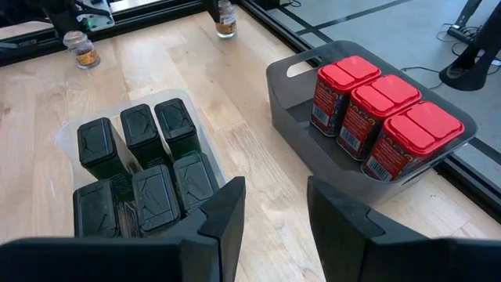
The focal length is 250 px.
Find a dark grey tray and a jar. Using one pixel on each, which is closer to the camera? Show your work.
Dark grey tray: pixel (326, 157), depth ≈ 25.2 cm
Jar: pixel (77, 42), depth ≈ 43.9 cm
Comparison: 25.2 < 43.9
Answer: dark grey tray
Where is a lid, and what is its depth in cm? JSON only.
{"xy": [423, 128], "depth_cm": 23.6}
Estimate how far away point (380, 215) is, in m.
0.070
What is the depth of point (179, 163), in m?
0.221
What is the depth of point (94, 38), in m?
0.532
